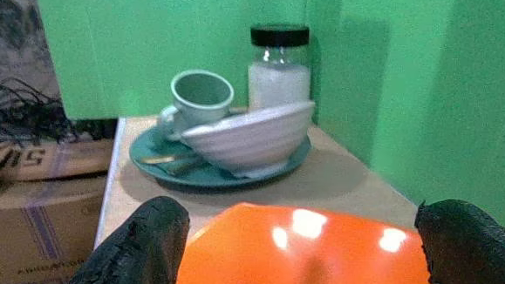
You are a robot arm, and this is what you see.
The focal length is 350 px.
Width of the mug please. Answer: 0.102m.
